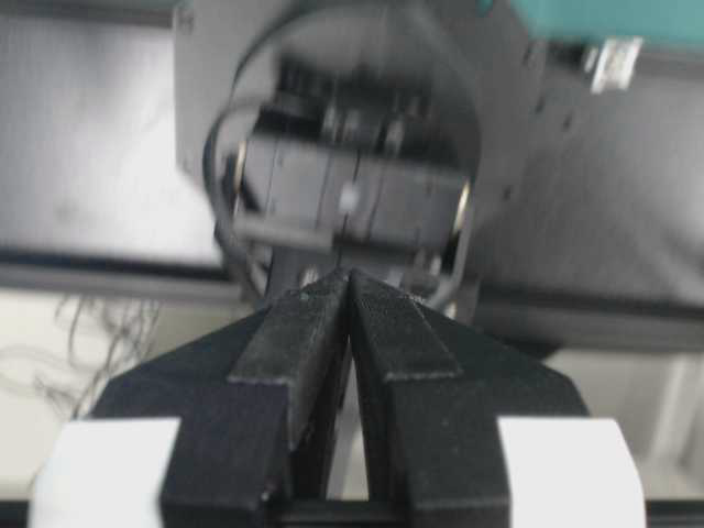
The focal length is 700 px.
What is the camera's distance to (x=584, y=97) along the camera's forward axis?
0.413 m

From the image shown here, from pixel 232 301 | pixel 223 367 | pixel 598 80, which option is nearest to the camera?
pixel 223 367

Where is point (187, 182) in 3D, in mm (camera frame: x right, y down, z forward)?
(-95, -48, 436)

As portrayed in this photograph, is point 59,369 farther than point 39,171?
Yes

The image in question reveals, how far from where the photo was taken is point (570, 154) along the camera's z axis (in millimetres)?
429

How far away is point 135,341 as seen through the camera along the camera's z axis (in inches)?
19.31

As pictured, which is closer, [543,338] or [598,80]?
[598,80]

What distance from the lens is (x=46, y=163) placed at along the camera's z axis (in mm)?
435

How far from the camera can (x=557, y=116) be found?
0.418 m

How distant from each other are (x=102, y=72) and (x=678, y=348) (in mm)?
421

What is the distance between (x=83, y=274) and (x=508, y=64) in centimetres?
29.9

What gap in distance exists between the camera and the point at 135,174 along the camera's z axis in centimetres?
43.7

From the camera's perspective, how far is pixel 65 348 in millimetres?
496

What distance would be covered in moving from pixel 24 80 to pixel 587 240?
0.362 meters

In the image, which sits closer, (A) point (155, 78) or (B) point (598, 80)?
(B) point (598, 80)

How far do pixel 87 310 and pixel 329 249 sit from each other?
0.260m

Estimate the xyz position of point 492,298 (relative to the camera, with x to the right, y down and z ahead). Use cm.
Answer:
(10.2, 2.6, 47.0)

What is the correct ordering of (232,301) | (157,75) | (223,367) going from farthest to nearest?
(232,301) → (157,75) → (223,367)

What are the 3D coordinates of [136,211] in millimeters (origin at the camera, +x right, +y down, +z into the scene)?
(-130, -31, 448)

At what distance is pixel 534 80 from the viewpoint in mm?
395

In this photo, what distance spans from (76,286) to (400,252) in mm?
266

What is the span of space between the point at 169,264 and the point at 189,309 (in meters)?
0.035

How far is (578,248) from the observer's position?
1.499ft
